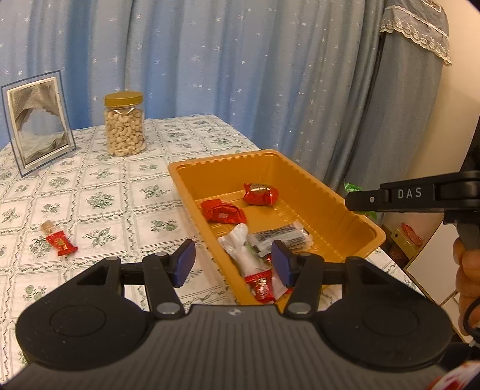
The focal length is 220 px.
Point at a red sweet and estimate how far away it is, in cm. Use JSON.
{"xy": [215, 210], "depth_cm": 32.1}
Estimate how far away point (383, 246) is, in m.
1.377
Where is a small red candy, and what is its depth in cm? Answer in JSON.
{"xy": [260, 282], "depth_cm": 22.6}
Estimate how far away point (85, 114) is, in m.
0.636
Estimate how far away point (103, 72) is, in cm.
55.6
